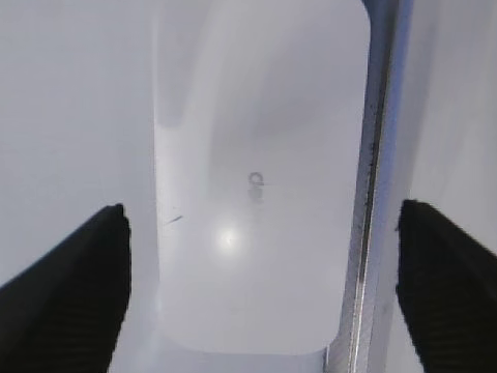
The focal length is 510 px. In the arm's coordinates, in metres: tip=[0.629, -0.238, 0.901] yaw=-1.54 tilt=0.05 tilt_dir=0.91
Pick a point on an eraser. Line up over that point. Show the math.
Eraser: pixel (259, 107)
Spot straight below the gripper: (264, 163)
Gap right in the picture ≈ -0.001 m
Gap up in the picture ≈ 0.018 m
Picture right, in the arm's axes = (cos(yaw), sin(yaw)) = (cos(-1.54), sin(-1.54)) = (0.031, -1.000)
Picture up, in the arm's axes = (-sin(yaw), cos(yaw)) = (1.000, 0.031)
Move = gap right * picture right + gap up * picture up = -0.001 * (0.031, -1.000) + 0.018 * (1.000, 0.031) = (0.018, 0.002) m
Goal = tip + move = (0.629, -0.238) + (0.018, 0.002) = (0.647, -0.236) m
Length of the move = sqrt(0.018^2 + 0.002^2) = 0.018 m
Lined up before the move (within 0.02 m)? 0.018 < 0.02, so yes
